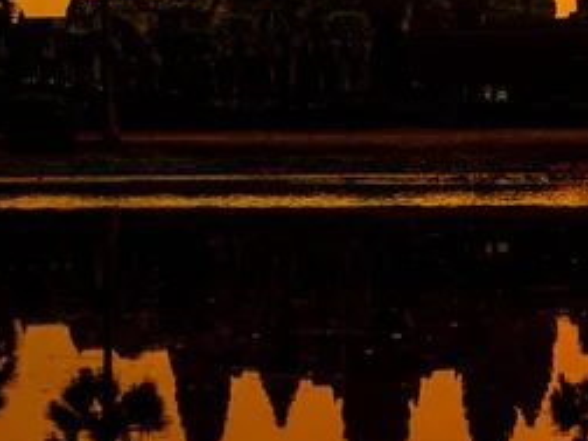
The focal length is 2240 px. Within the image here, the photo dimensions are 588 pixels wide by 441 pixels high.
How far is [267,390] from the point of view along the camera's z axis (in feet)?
59.1

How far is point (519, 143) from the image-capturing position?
79.0 meters

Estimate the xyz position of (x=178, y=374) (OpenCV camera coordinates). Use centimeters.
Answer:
(-97, 129, 1884)

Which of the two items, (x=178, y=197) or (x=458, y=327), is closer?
(x=458, y=327)

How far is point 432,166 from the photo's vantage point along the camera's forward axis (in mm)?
64548

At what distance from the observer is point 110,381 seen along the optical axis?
18.5 m

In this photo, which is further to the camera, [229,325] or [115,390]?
[229,325]

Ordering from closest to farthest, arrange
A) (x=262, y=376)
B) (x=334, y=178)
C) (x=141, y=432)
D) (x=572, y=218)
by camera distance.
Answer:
(x=141, y=432) → (x=262, y=376) → (x=572, y=218) → (x=334, y=178)

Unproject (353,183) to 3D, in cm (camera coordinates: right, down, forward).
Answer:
(148, -93, 5577)

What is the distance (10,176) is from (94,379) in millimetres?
45837

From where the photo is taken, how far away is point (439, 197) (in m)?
47.7

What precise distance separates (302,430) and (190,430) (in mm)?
801

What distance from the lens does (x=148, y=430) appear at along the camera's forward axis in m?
16.0

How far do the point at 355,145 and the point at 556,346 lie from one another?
57785 mm

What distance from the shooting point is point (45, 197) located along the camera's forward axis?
166ft

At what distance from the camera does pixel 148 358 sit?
19.9 m

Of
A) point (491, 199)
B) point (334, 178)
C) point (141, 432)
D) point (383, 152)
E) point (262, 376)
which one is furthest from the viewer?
point (383, 152)

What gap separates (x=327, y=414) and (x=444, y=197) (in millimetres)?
31132

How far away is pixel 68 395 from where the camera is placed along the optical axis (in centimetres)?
1779

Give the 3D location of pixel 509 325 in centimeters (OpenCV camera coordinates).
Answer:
(214, 104, 2215)

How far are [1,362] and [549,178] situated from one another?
39.3 metres

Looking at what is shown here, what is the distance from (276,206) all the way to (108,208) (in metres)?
3.32

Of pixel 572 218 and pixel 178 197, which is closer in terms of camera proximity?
pixel 572 218
